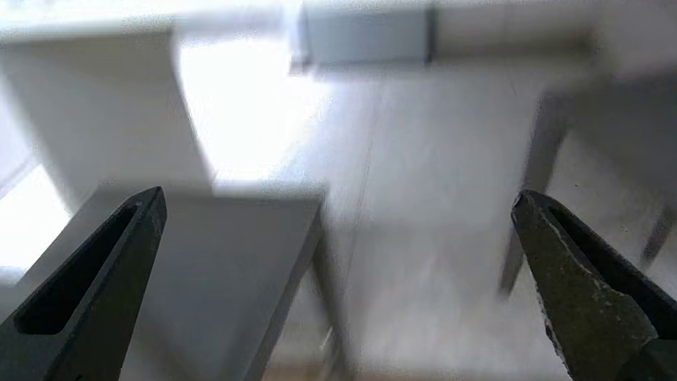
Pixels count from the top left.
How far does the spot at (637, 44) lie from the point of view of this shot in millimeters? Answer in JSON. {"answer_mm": 1741}
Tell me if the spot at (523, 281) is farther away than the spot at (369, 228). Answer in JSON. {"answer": false}
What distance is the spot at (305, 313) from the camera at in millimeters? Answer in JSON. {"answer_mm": 1197}
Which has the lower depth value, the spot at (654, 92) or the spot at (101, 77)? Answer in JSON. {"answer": "spot at (654, 92)"}
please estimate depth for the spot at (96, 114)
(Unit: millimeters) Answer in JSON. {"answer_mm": 980}
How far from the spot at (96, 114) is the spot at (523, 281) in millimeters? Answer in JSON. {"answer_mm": 1113}
